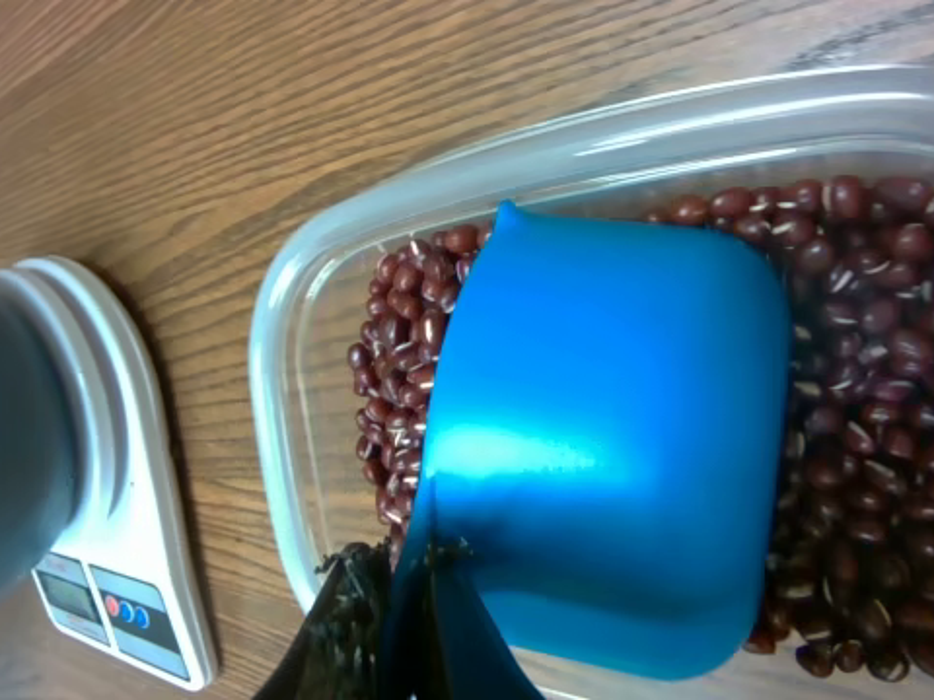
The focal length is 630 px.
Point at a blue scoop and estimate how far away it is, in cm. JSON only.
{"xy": [606, 415], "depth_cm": 8.8}
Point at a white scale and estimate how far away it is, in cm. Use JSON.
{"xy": [113, 576], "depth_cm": 32.2}
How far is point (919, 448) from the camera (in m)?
0.106
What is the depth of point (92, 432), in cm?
27.4
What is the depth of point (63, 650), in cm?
41.4
